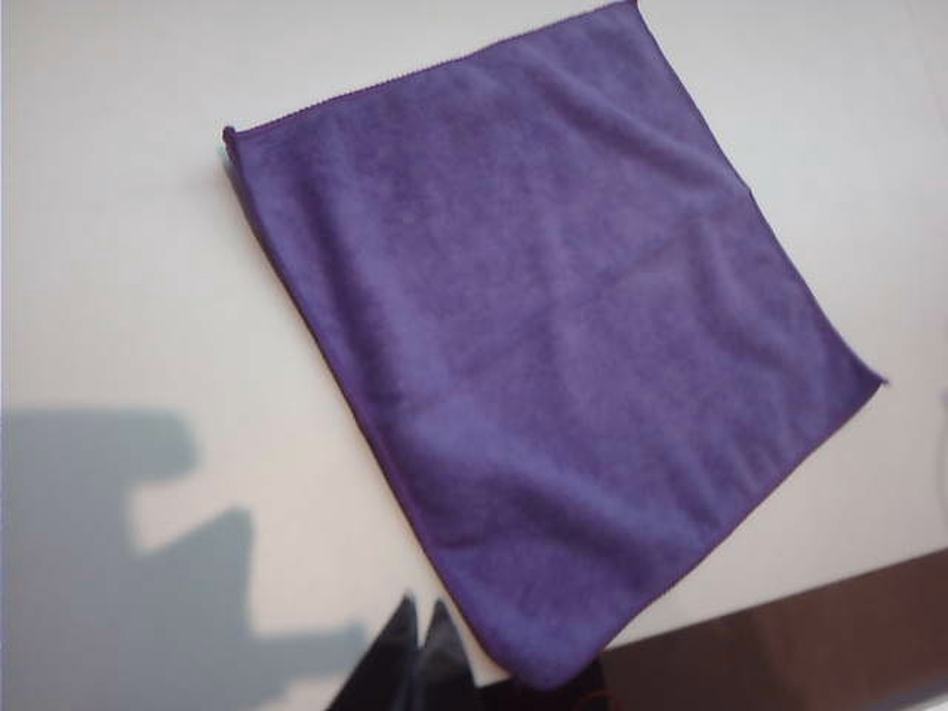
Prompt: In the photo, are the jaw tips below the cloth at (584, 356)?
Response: yes

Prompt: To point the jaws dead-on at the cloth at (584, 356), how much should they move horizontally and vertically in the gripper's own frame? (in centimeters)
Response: right: 6.0cm / down: 9.7cm

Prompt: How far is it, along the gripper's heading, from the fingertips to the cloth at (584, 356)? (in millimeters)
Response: 255mm

